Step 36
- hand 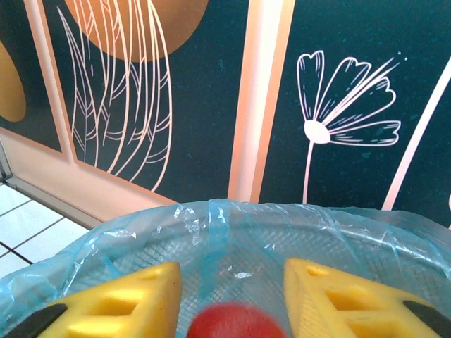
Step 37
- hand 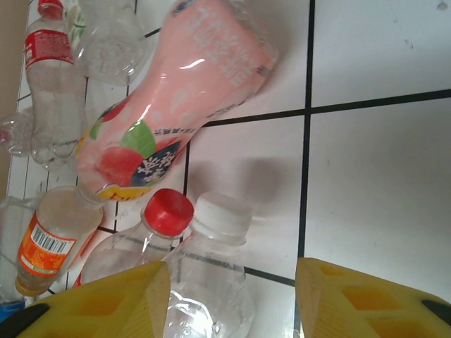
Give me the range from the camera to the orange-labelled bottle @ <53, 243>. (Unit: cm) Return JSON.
{"value_cm": 25.6}
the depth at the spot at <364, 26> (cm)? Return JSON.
{"value_cm": 14.7}
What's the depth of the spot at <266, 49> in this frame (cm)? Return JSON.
{"value_cm": 14.5}
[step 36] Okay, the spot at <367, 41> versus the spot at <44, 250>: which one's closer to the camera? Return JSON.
{"value": "spot at <367, 41>"}
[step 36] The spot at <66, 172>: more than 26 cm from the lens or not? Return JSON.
{"value": true}
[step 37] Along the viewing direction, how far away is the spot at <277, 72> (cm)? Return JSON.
{"value_cm": 17.9}
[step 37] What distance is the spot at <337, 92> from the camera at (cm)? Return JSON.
{"value_cm": 15.3}
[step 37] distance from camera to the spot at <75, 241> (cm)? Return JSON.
{"value_cm": 26.3}
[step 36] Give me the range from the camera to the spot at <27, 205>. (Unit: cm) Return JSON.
{"value_cm": 55.5}
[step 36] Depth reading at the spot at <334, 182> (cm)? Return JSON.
{"value_cm": 29.4}
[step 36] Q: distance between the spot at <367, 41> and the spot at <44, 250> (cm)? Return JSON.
{"value_cm": 54.0}
